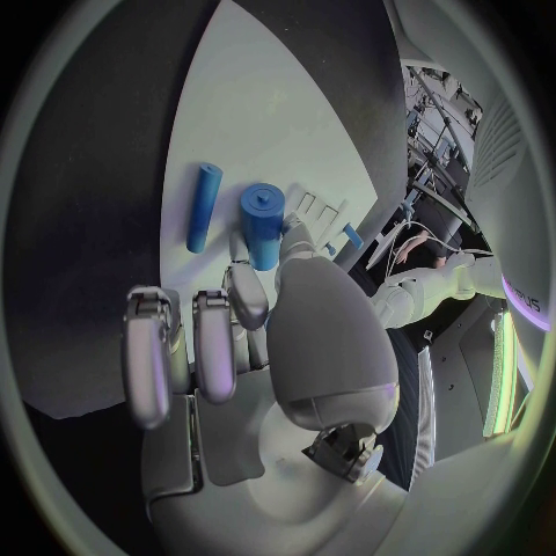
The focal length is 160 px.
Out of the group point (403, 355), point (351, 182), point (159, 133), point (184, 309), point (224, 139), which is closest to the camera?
point (159, 133)

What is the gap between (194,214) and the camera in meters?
0.09

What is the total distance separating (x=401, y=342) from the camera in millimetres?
1965

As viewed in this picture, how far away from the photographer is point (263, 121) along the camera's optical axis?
83 millimetres

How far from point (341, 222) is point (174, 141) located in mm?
253

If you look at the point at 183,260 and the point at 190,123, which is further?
the point at 183,260

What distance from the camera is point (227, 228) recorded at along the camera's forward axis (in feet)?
0.42

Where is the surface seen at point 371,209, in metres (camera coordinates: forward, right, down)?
(0.329, 0.241, -0.136)

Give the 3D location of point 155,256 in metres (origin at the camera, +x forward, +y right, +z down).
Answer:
(0.103, -0.094, -0.013)

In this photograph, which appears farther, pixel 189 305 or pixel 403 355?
pixel 403 355

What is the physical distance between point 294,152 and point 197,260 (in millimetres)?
112

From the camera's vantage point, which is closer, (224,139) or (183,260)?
(224,139)

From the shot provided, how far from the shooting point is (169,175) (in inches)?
2.84

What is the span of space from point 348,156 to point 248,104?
0.449 ft

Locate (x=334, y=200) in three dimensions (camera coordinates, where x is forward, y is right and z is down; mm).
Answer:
(199, 84, -86)

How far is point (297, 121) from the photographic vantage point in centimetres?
9.4

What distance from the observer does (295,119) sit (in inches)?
3.67

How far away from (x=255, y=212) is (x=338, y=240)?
25.4cm

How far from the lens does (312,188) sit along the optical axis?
0.16m

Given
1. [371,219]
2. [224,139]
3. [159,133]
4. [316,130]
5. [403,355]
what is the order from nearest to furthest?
[159,133] < [224,139] < [316,130] < [371,219] < [403,355]

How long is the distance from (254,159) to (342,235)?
252mm

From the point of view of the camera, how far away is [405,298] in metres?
0.31

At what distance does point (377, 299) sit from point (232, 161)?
420 millimetres
